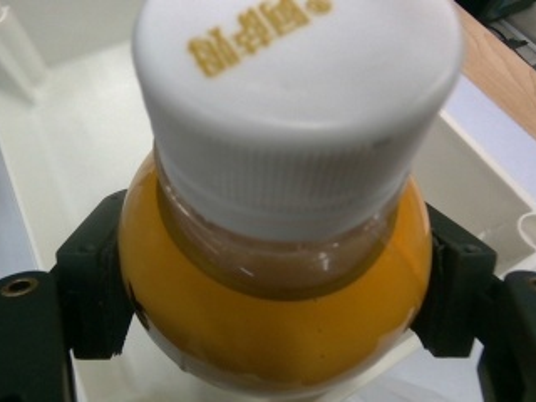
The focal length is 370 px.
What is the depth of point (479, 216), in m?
0.18
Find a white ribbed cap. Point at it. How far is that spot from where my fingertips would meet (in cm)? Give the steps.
Where the fingertips would meet: at (267, 221), depth ~ 11.2 cm
White ribbed cap: at (297, 87), depth ~ 4.1 cm
Forward = object depth - fingertip depth = 4.1 - 11.2 = -7.1 cm
Right of the fingertips ~ -0.2 cm
Down from the fingertips ~ -1.9 cm
Total distance = sqrt(forward**2 + right**2 + down**2) = sqrt((-7.1)**2 + (-0.2)**2 + (-1.9)**2) = 7.4 cm
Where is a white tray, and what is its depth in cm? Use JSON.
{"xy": [51, 57], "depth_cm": 27.6}
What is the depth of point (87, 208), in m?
0.23
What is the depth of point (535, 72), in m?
0.33
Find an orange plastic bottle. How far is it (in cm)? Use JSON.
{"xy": [275, 240], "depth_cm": 5.7}
